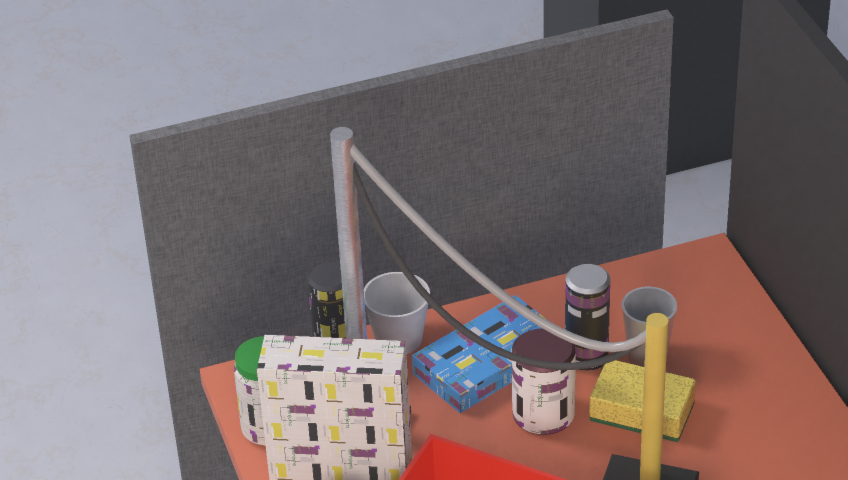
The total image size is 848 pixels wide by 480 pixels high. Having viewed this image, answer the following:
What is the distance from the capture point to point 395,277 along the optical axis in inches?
107.63

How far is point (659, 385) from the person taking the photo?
7.968 feet

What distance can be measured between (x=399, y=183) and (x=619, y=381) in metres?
0.465

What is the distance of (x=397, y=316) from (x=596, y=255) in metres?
0.537

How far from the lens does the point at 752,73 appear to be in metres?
2.692

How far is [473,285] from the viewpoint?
3083 millimetres

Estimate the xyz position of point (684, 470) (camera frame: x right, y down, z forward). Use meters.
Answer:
(0.298, 0.264, 2.546)

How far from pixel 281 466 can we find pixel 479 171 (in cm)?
60.4

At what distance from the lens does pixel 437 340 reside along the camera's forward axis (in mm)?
2698

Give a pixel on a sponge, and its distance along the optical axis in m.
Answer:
(626, 399), 2.601 m

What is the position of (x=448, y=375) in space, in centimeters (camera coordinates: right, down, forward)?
(2.9, 16.2, 265.1)

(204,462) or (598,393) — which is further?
(204,462)

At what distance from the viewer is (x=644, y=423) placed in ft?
8.114

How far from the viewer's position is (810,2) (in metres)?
4.023

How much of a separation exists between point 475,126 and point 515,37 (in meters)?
1.650

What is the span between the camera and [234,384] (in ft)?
8.858

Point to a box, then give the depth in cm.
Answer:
(469, 362), 266.7 cm

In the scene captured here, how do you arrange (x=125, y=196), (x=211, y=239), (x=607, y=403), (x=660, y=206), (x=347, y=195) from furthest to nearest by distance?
(x=125, y=196) > (x=660, y=206) > (x=211, y=239) > (x=607, y=403) > (x=347, y=195)

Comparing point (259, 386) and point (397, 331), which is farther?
point (397, 331)
